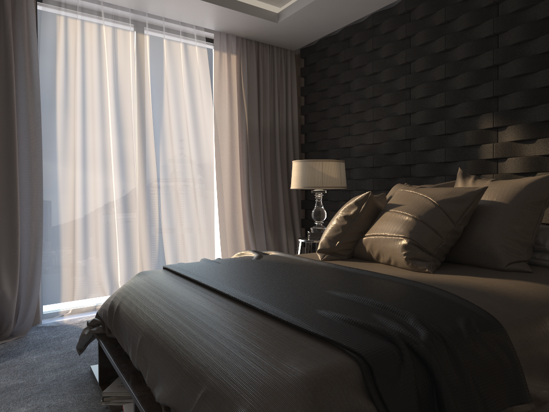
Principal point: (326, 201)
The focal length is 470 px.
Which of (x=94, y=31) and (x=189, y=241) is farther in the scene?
(x=189, y=241)

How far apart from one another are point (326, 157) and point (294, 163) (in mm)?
954

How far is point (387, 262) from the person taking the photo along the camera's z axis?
7.70 feet

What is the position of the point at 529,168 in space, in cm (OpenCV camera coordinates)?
(122, -20, 282)

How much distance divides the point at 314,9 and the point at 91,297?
9.69 feet

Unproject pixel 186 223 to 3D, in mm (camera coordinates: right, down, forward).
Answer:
(-1276, 207, 4310)

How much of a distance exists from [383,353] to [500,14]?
259cm

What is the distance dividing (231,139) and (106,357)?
259 cm

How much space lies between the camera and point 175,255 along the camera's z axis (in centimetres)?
423

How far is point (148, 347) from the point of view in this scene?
1.70 metres

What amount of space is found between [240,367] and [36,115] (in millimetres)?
3050

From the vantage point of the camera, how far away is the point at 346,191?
14.5ft

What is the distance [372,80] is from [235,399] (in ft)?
11.0

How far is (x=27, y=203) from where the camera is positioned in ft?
11.0

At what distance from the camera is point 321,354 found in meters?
1.22

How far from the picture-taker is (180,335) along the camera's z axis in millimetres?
1566

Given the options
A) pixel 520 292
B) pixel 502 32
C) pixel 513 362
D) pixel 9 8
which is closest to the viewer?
pixel 513 362

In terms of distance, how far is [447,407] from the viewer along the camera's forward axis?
1.21 metres

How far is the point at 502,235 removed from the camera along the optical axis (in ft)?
7.21

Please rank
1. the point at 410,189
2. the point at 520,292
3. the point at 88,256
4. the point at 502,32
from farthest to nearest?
the point at 88,256 > the point at 502,32 > the point at 410,189 > the point at 520,292

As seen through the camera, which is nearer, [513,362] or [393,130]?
[513,362]

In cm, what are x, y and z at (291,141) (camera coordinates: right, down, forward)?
(-37, -63, 501)
